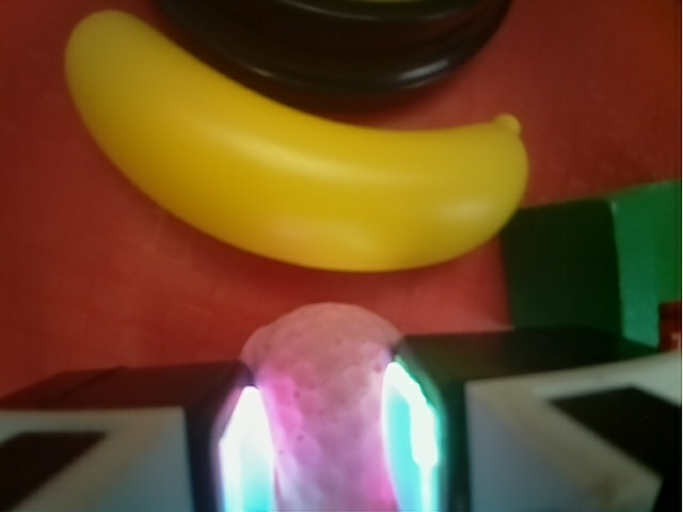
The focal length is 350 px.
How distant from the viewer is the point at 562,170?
0.087m

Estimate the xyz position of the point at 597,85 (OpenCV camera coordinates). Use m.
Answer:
(0.075, -0.048, 0.089)

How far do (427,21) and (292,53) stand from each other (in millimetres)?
24

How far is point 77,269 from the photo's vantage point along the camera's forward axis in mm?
71

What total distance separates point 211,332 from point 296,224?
3.5 cm

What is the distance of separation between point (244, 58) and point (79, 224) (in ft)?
0.157

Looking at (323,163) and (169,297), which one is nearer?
(323,163)

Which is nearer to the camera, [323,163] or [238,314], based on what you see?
[323,163]

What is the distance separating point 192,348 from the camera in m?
0.075

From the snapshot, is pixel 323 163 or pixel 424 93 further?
pixel 424 93

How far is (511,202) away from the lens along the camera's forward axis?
0.202 feet

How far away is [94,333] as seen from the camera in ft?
0.235

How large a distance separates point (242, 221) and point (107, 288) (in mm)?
38

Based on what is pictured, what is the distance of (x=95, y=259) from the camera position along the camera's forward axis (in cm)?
7.2

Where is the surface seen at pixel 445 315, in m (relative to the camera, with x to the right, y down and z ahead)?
(0.029, 0.013, 0.083)

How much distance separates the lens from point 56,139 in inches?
2.74

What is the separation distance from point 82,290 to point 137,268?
1.2 cm

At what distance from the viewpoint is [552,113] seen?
86 mm

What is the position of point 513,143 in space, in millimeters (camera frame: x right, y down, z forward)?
(35, -22, 63)

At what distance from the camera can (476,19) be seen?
6.7cm

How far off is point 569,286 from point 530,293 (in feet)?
0.037
